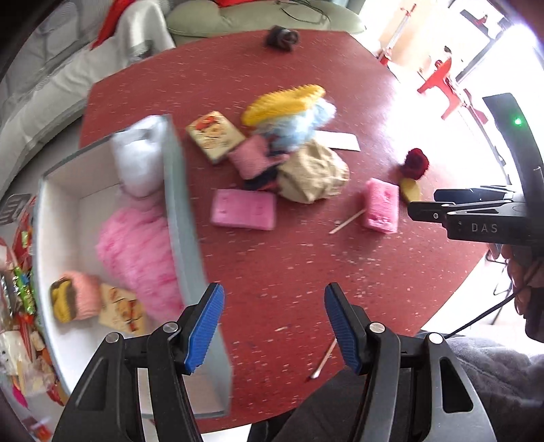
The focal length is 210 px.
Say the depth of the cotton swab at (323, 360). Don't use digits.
Twenty-three centimetres.
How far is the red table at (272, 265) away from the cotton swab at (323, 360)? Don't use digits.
Fourteen centimetres.
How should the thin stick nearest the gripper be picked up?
Gently, gripping across its middle
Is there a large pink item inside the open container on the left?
Yes, there is.
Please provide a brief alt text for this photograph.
A black two-fingered gripper hovers over a reddish-brown table holding assorted small items beside a white bin.
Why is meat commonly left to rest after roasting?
Resting allows the juices to redistribute, so that less liquid is lost when the meat is carved.
